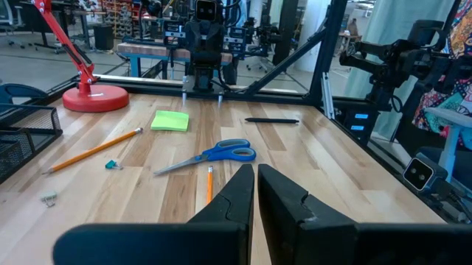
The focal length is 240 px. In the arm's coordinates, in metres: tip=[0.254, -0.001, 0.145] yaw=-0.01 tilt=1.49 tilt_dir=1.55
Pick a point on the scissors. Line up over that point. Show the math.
Scissors: pixel (231, 149)
Going straight down, the gripper lands: below the picture
Gap right in the picture ≈ -0.007 m
Gap up in the picture ≈ 0.305 m
Picture right, in the arm's axes = (cos(yaw), sin(yaw)) = (cos(-0.01), sin(-0.01)) = (1.000, -0.010)
Picture up, in the arm's axes = (-sin(yaw), cos(yaw)) = (0.010, 1.000)
Move = gap right × picture right + gap up × picture up = -0.007 × (1.000, -0.010) + 0.305 × (0.010, 1.000) = (-0.004, 0.305) m
Goal = tip + move = (0.254, -0.001) + (-0.004, 0.305) = (0.250, 0.304) m
Length of the move = √((-0.004)² + 0.305²) = 0.305 m
Lined up before the move (within 0.02 m)? 0.305 ≥ 0.02, so no
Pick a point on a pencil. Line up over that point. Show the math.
Pencil: pixel (130, 135)
Going straight down, the gripper lands: below the picture
Gap right in the picture ≈ -0.208 m
Gap up in the picture ≈ 0.334 m
Picture right, in the arm's axes = (cos(yaw), sin(yaw)) = (cos(-0.01), sin(-0.01)) = (1.000, -0.010)
Picture up, in the arm's axes = (-sin(yaw), cos(yaw)) = (0.010, 1.000)
Move = gap right × picture right + gap up × picture up = -0.208 × (1.000, -0.010) + 0.334 × (0.010, 1.000) = (-0.205, 0.336) m
Goal = tip + move = (0.254, -0.001) + (-0.205, 0.336) = (0.049, 0.335) m
Length of the move = √((-0.205)² + 0.336²) = 0.394 m
Lined up before the move (within 0.02 m)? 0.394 ≥ 0.02, so no
